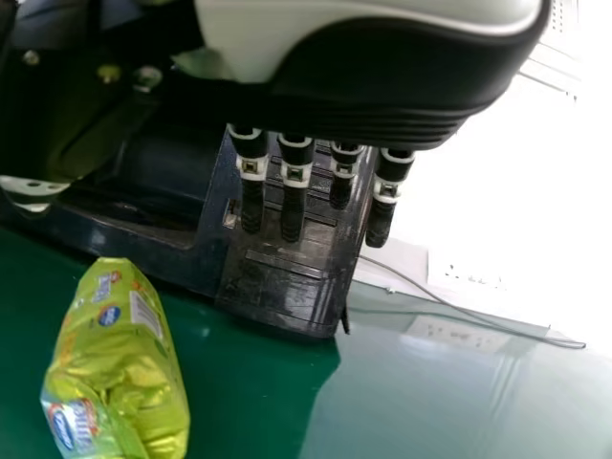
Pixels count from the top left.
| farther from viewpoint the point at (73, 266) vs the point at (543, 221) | The point at (543, 221). |
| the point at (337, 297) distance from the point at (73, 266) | 0.24 meters. |
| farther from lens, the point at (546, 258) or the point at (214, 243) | The point at (546, 258). |
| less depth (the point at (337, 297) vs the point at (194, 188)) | The point at (337, 297). |
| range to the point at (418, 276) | 0.71 meters. |
